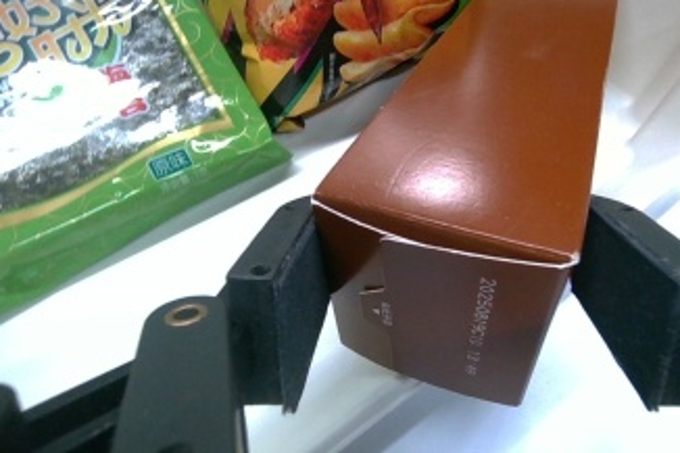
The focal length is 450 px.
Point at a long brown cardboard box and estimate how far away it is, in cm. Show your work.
Position in the image: (472, 193)
Endpoints: (366, 127), (590, 188)
Span in pixels = sqrt((590 - 366)**2 + (188 - 127)**2) = 232 px
Real span ~ 4.6 cm
Depth = focal length * real span / span in pixels = 450 * 4.6 / 232 = 8.9 cm
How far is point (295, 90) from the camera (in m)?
0.174
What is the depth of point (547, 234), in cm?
7.5
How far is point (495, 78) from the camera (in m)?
0.112
